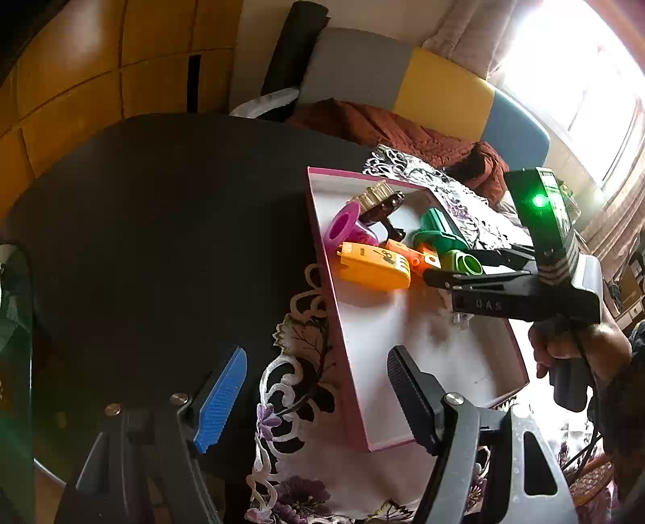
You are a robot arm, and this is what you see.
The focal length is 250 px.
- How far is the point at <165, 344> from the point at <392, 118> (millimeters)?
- Straight line: 908 mm.
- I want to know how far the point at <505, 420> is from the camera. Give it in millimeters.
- Somewhere near 58 mm.
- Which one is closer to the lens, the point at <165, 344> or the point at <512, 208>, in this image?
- Looks like the point at <165, 344>.
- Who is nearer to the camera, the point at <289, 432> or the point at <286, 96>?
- The point at <289, 432> is in front.
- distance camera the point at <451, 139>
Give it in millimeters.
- Estimated at 679 mm.
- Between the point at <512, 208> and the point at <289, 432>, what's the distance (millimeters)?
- About 860 mm, straight-line.
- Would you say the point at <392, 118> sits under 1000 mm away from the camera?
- Yep
